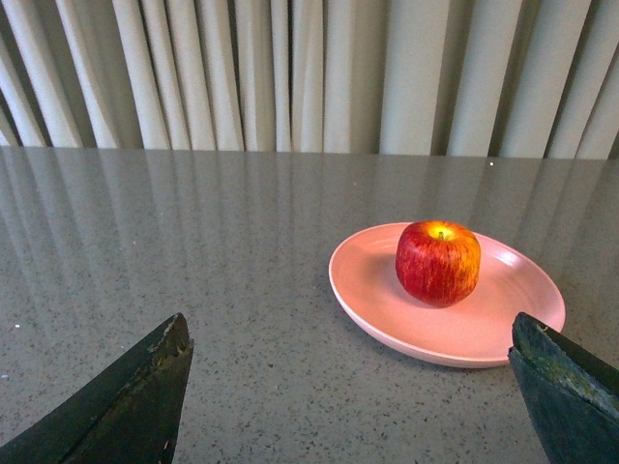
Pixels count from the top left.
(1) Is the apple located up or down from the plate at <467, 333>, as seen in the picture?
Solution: up
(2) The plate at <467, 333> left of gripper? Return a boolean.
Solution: false
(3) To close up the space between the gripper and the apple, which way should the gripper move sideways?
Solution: right
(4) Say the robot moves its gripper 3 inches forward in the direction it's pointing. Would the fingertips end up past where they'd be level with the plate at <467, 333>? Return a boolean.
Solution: false
